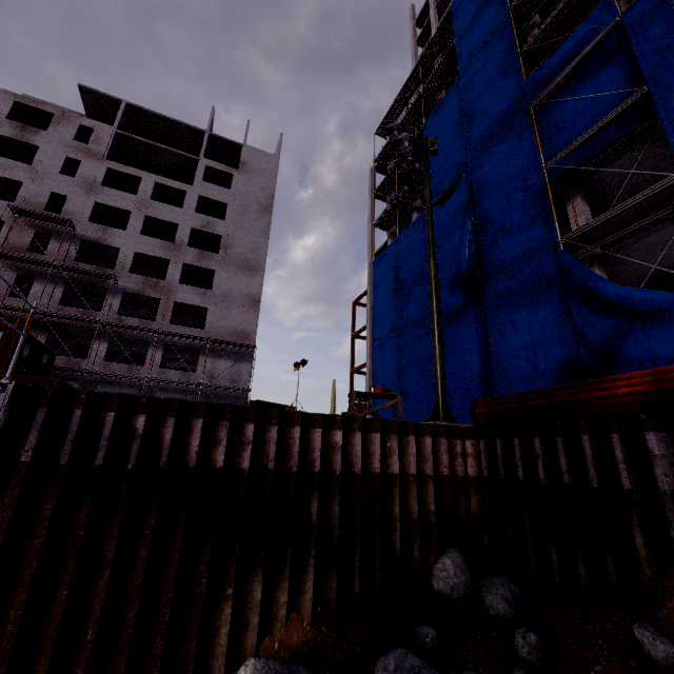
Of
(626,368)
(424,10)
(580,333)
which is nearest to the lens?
(626,368)

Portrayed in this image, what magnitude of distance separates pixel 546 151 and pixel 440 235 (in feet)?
22.3

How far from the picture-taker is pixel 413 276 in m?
24.0

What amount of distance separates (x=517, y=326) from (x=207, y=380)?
24.4m

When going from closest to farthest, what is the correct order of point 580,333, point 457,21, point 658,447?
point 658,447
point 580,333
point 457,21

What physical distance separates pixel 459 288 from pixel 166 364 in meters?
33.0

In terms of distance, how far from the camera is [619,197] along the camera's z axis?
16328 mm

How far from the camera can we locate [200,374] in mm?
29312

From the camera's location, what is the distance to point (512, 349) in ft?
50.2

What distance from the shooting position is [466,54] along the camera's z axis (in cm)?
2273

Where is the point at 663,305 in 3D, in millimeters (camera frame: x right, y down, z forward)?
(9870, -938, 10172)

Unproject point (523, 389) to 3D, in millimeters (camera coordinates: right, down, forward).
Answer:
(7991, 2228, 14406)

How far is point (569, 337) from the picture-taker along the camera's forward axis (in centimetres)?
1301

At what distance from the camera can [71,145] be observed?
30703 mm

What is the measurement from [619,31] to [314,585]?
22.1 meters

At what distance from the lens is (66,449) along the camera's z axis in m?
5.67

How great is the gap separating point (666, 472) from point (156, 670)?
8501 mm

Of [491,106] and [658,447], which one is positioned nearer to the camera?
[658,447]

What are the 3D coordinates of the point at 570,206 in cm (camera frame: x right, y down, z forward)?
(1093, -609, 1579)

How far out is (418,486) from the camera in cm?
820

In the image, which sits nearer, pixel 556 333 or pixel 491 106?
pixel 556 333

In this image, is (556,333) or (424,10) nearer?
(556,333)

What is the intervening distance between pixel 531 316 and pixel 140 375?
27890mm
